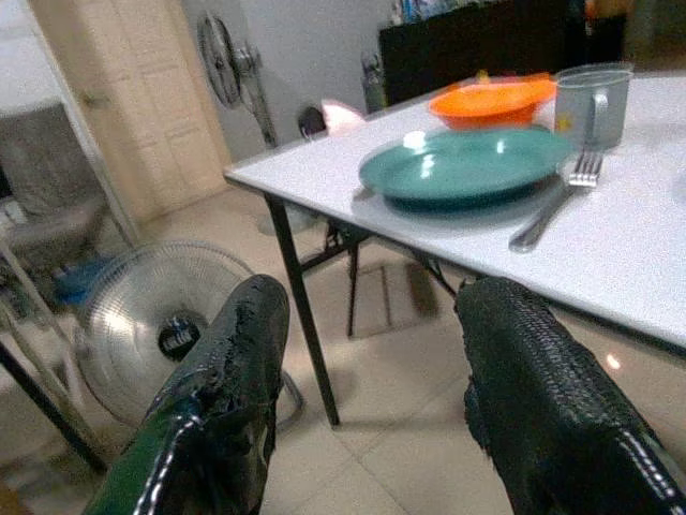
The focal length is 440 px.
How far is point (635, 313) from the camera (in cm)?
27.5
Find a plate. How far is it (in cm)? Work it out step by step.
Pixel: (456, 166)
Endpoints: (361, 168), (556, 164)
Apparent size = √((556 − 361)² + (168 − 164)²) = 195 px
Actual size ≈ 21.0 cm
Distance = focal length × actual size / apparent size = 440 × 21.0 / 195 = 47.4 cm
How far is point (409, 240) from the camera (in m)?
0.402
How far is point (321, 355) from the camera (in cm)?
95.1
